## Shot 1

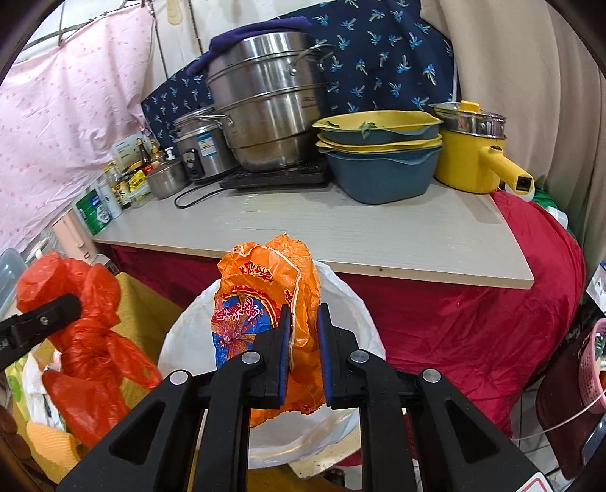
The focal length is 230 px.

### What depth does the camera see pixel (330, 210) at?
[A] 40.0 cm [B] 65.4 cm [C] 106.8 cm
[A]

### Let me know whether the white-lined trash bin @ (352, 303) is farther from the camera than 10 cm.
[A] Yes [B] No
[A]

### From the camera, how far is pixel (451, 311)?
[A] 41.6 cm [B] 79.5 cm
[A]

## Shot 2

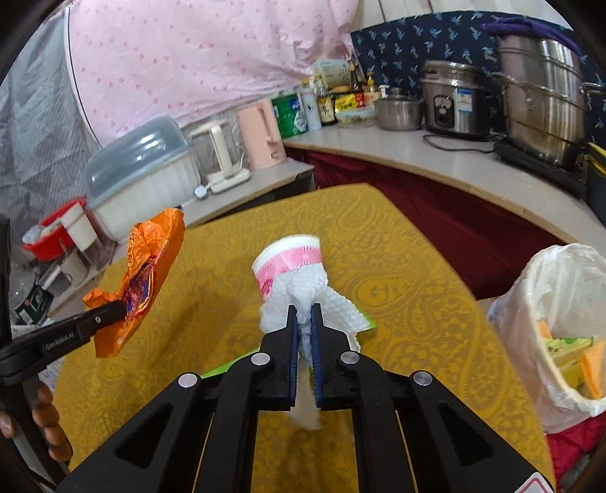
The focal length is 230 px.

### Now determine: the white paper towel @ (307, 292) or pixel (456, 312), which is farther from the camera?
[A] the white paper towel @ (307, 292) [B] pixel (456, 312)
[B]

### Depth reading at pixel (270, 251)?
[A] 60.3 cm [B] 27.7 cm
[B]

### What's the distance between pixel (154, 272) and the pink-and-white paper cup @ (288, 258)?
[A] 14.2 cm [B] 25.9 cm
[A]

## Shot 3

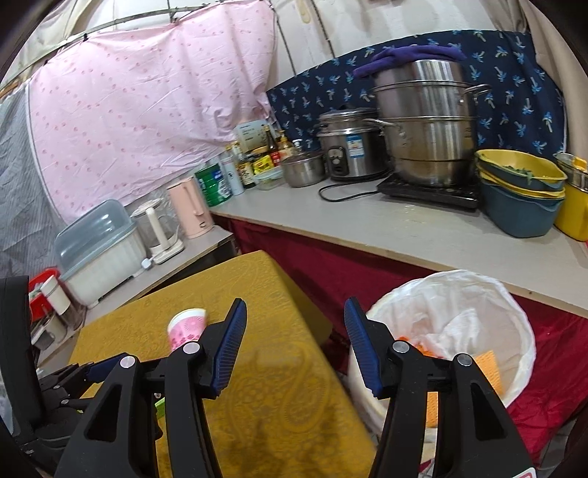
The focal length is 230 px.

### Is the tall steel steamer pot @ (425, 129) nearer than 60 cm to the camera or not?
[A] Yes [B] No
[A]

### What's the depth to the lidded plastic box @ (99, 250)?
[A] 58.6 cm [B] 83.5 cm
[A]

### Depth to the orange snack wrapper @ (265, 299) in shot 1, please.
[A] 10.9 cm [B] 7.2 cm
[A]

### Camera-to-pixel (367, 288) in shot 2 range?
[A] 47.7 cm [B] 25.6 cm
[B]

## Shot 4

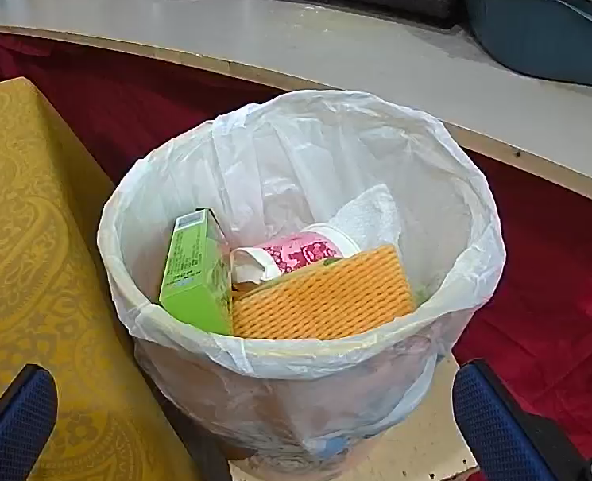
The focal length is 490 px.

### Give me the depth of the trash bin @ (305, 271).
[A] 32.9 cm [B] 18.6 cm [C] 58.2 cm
[A]

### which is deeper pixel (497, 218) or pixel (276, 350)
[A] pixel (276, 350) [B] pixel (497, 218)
[B]

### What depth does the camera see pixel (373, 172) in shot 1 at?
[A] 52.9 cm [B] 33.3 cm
[B]

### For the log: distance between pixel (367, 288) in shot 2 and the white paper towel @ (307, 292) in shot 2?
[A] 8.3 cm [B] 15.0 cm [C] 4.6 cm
[B]

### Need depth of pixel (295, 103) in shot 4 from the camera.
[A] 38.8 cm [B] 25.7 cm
[A]

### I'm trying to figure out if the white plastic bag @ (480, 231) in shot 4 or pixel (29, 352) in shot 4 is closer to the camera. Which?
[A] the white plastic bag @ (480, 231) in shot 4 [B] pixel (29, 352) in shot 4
[B]

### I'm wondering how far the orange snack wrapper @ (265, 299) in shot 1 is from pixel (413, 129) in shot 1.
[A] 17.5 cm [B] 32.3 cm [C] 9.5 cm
[B]

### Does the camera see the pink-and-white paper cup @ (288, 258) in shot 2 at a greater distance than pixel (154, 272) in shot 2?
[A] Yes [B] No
[A]

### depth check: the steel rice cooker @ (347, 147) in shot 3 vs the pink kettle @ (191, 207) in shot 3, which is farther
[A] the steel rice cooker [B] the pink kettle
[B]

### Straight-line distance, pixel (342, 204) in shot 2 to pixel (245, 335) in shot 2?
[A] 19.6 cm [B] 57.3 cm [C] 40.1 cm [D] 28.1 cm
[D]

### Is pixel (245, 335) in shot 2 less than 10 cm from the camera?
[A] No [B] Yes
[A]

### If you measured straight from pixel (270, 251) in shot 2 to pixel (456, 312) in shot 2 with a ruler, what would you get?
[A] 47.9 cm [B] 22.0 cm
[B]

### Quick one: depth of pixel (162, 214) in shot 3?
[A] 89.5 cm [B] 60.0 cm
[A]

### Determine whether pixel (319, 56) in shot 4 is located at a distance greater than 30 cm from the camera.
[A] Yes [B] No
[A]

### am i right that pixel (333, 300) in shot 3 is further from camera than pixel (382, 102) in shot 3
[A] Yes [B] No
[A]

